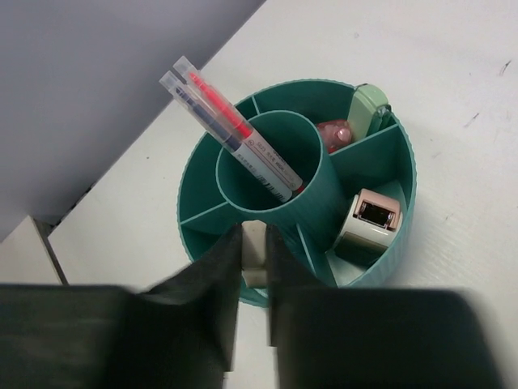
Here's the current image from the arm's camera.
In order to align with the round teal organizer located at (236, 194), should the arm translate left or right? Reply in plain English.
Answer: The side of the gripper that the round teal organizer located at (236, 194) is on is the left.
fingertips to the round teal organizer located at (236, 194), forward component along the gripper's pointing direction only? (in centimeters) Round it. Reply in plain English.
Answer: The round teal organizer located at (236, 194) lies ahead of the gripper tips, along the gripper axis, by 4 cm.
